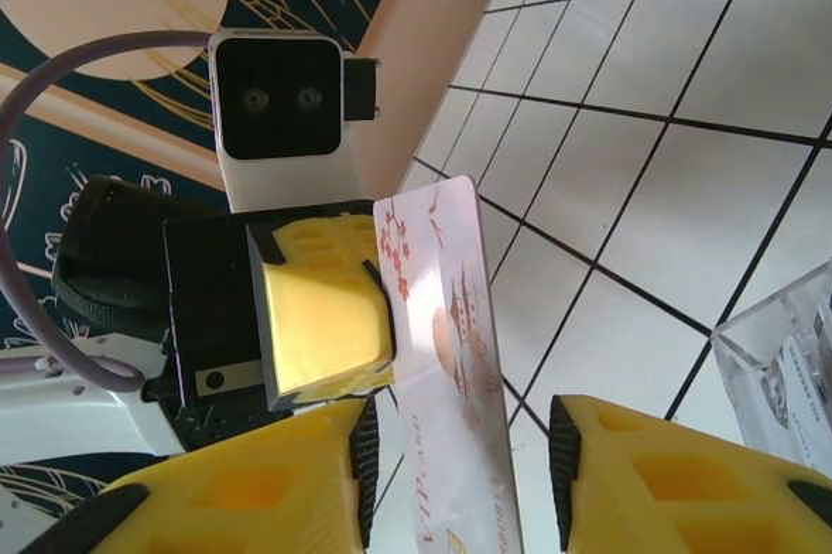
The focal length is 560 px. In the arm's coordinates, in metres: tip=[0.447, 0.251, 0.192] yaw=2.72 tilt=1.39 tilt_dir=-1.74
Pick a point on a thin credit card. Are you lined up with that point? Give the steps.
Thin credit card: at (447, 385)
Spot straight below the gripper: (476, 430)
Offset right in the picture: about -0.006 m
Offset up in the picture: about 0.011 m
Picture right, in the arm's axes = (cos(yaw), sin(yaw)) = (cos(2.72), sin(2.72)) = (-0.912, 0.409)
Picture up, in the arm's axes = (-sin(yaw), cos(yaw)) = (-0.409, -0.912)
Move = offset right * picture right + offset up * picture up = -0.006 * (-0.912, 0.409) + 0.011 * (-0.409, -0.912) = (0.001, -0.012) m
Goal = tip + move = (0.447, 0.251) + (0.001, -0.012) = (0.448, 0.239) m
Length of the move = sqrt(0.001^2 + (-0.012)^2) = 0.012 m
Lined up (within 0.02 m)? 0.012 < 0.02, so yes
